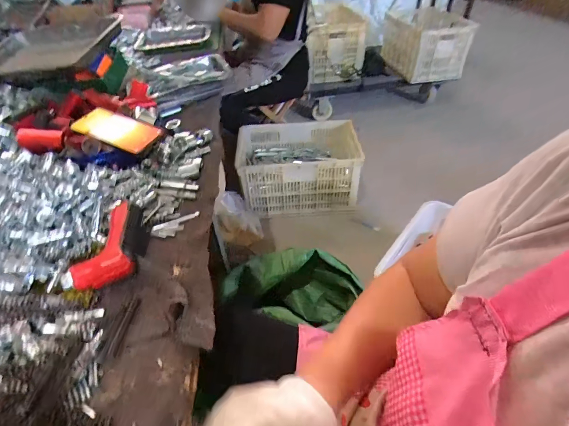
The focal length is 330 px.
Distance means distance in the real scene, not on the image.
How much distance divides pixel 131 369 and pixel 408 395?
0.278 m

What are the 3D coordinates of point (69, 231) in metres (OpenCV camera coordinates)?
(-0.306, 0.026, 0.470)

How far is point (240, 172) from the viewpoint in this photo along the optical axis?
1.272 meters

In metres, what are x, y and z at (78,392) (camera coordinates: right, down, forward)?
(-0.207, 0.180, 0.332)

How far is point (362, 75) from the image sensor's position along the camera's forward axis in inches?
76.22

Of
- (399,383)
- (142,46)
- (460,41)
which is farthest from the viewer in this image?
(460,41)

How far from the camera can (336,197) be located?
133.2 cm

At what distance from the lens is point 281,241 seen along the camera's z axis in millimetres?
1417

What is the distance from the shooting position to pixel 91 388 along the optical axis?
338 millimetres

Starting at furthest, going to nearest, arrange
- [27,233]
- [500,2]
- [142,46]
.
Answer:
1. [500,2]
2. [142,46]
3. [27,233]

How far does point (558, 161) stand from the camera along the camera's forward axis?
0.213m

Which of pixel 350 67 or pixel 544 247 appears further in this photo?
pixel 350 67

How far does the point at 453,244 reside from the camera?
300 mm

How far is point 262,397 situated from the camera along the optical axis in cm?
26.6

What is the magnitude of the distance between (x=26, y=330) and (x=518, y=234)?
47.4 cm

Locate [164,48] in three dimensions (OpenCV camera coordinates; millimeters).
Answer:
(-461, -630, 1266)

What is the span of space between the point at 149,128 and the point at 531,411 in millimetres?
638

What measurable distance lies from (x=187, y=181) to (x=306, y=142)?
971mm

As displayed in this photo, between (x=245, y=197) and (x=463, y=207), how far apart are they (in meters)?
1.059

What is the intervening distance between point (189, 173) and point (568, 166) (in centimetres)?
52.1

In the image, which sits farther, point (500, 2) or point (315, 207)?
point (500, 2)

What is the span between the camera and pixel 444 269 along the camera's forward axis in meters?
0.302

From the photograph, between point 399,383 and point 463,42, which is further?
point 463,42
